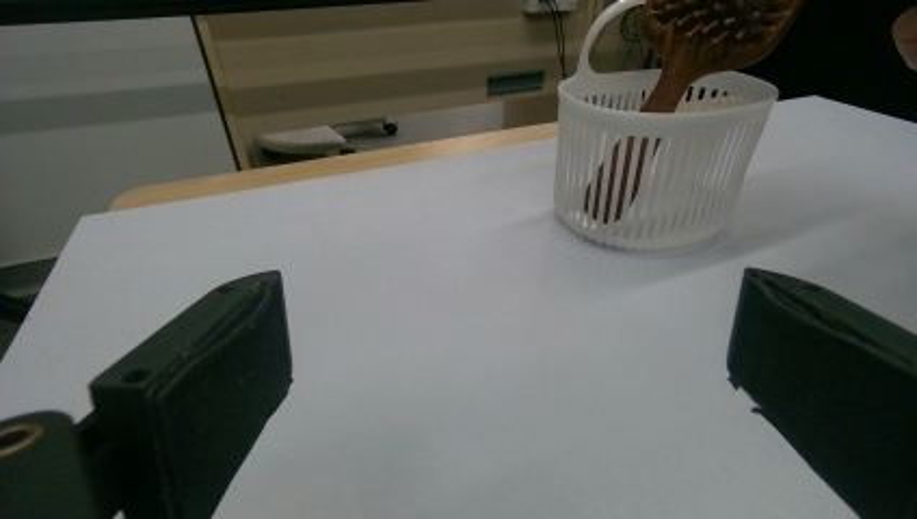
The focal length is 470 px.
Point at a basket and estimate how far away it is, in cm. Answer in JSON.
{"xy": [660, 163], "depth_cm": 27.1}
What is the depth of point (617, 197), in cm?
29.0
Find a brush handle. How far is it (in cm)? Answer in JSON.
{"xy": [632, 152], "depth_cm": 27.2}
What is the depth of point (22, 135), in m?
1.10
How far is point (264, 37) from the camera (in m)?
1.22
